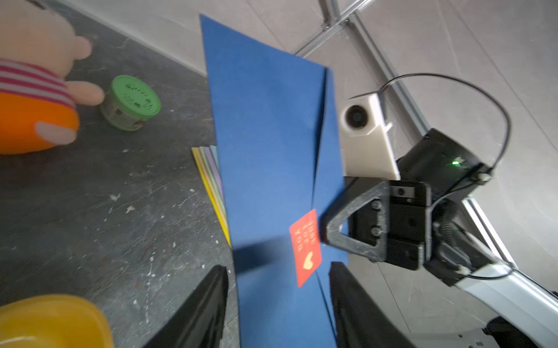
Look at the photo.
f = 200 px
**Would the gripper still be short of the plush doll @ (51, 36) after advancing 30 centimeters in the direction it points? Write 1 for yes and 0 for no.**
0

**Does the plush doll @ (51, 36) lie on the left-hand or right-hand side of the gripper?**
left

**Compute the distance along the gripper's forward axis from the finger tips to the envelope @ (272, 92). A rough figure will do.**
~2 inches

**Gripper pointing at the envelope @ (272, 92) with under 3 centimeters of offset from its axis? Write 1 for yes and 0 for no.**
0

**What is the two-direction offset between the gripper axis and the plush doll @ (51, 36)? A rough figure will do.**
10 inches left, 4 inches up

